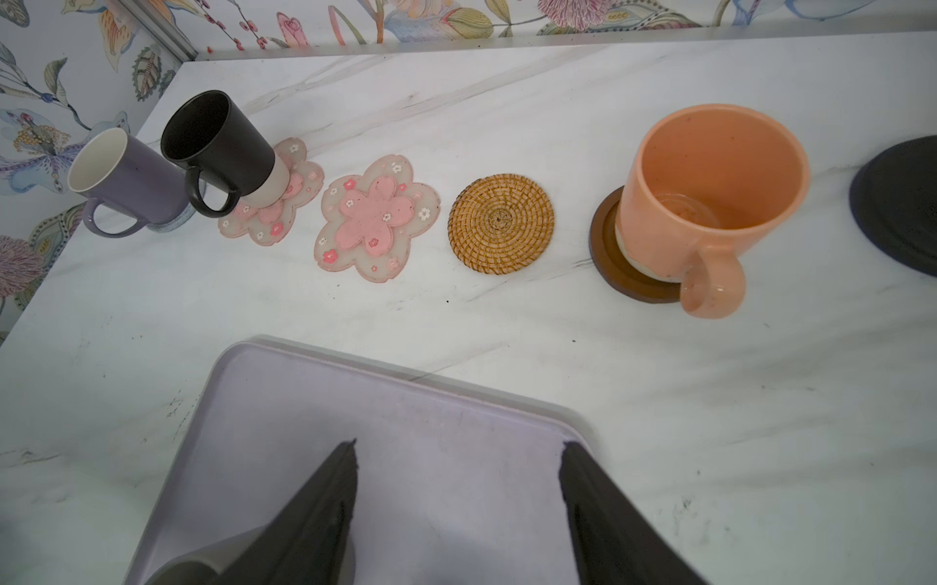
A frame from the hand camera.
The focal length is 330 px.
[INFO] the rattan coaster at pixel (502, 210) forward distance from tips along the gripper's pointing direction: 268mm.
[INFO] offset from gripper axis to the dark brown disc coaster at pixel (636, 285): Right by 148mm; down by 38mm.
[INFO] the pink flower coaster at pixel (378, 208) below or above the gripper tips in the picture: Above.
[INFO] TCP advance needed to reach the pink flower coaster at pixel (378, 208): 311mm.
